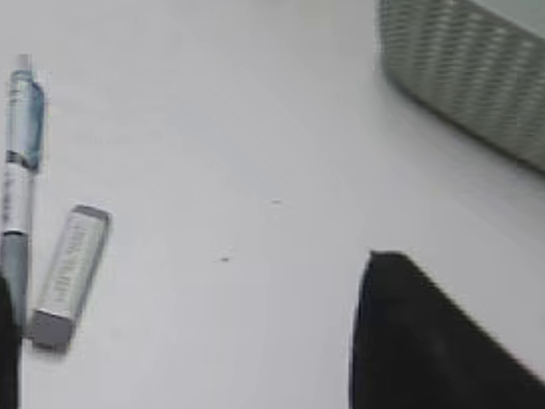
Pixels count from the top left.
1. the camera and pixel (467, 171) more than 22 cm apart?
yes
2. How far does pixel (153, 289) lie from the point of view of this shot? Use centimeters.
Around 39.2 cm.
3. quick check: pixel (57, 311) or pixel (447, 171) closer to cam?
Pixel (57, 311) is closest.
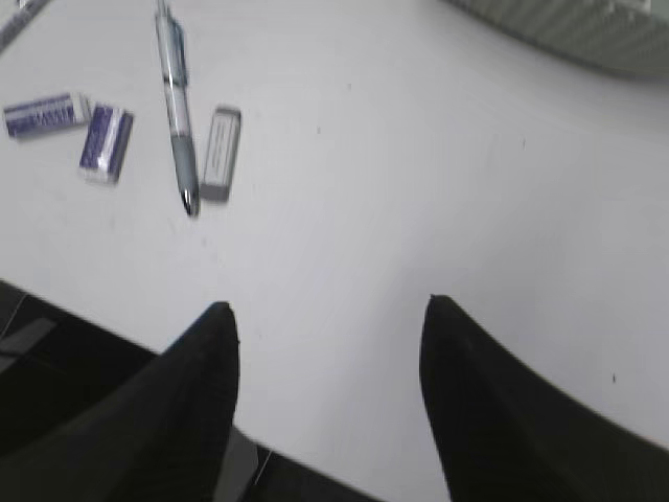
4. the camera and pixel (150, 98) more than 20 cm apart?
yes
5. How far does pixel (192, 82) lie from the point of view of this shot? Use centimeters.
Around 32.5 cm.
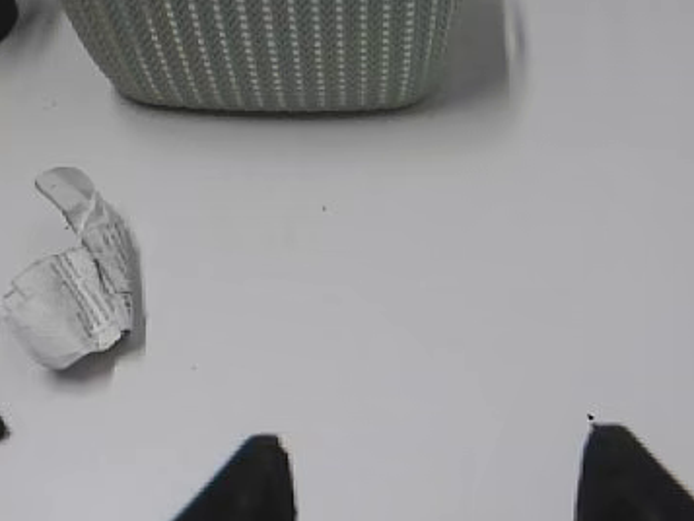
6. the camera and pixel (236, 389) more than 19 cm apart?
yes
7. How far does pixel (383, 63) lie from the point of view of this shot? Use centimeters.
Around 46.3 cm.
